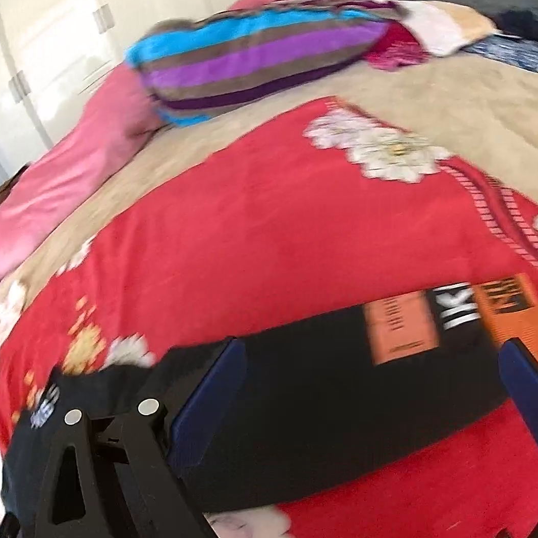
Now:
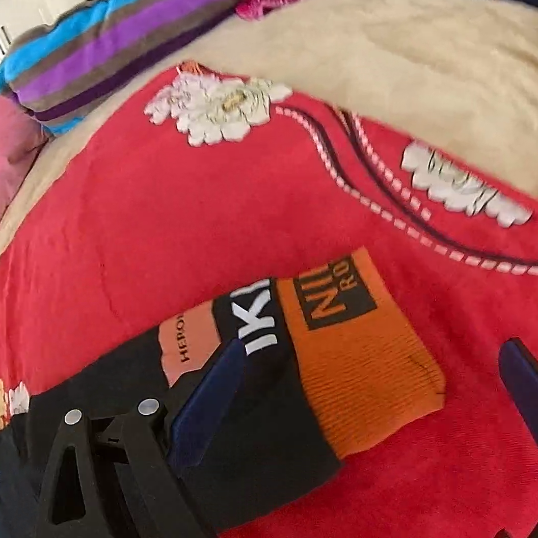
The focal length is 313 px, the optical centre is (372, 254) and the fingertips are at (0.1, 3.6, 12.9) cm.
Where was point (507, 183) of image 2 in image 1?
out of view
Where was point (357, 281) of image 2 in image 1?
[521, 291]
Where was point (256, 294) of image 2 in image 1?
[458, 289]
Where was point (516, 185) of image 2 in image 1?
out of view
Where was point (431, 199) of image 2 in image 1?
out of view
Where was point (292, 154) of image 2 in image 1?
[459, 203]
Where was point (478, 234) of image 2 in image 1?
out of view
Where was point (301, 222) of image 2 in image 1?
[473, 252]
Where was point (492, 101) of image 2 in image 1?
out of view
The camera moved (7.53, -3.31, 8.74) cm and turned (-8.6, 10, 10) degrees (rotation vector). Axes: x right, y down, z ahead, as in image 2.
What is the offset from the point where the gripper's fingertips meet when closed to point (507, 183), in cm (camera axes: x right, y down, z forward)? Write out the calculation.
In image 1: out of view, so can't triangulate
Depth by eye ≈ 16.6 cm
Right of the camera ≈ 7.8 cm
Down from the camera ≈ -4.1 cm
Offset = (right, down, depth) - fingertips = (7.8, -4.1, 16.6) - (0.1, 3.6, 12.9) = (7.7, -7.7, 3.7) cm
Is that point where the fingertips would close? no
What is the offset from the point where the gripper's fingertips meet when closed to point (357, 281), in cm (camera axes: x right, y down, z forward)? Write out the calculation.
In image 1: (521, 291)
Lens distortion: too large to triangulate
Depth by eye ≈ 13.6 cm
Right of the camera = (x - centre x) × depth / focal length = (357 - 372) × 13.6 / 313 = -0.7 cm
Down from the camera = (y - centre y) × depth / focal length = (281 - 254) × 13.6 / 313 = 1.2 cm
Offset = (right, down, depth) - fingertips = (-0.7, 1.2, 13.6) - (0.1, 3.6, 12.9) = (-0.8, -2.4, 0.7) cm
Is that point where the fingertips would close? no
